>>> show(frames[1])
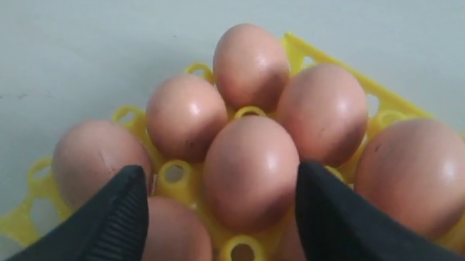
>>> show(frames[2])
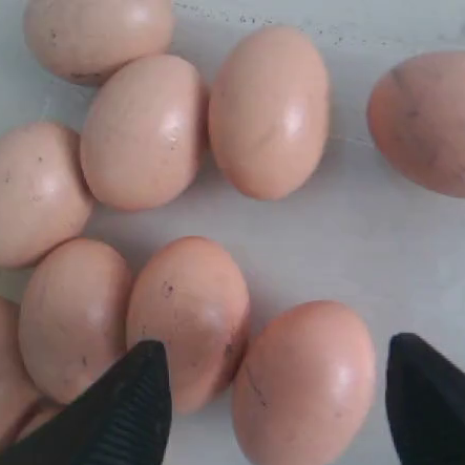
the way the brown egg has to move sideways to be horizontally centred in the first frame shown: left.
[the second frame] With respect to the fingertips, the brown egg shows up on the right side of the frame.
